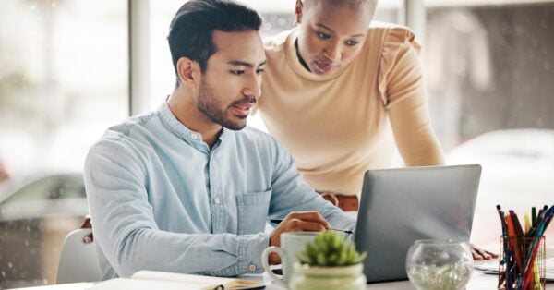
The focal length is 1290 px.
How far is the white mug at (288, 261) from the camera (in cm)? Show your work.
Endpoints: (317, 232), (285, 289)
True span ≈ 11.5 cm
Span in the image = √((317 − 285)² + (289 − 232)²) = 65 px
Distance = focal length × true span ÷ span in the image = 1290 × 11.5 ÷ 65 = 228.2 cm
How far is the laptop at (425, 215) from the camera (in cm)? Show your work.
Endpoints: (356, 223), (473, 223)
True span ≈ 21.6 cm
Span in the image = 473 − 356 = 117 px
Distance = focal length × true span ÷ span in the image = 1290 × 21.6 ÷ 117 = 238.2 cm
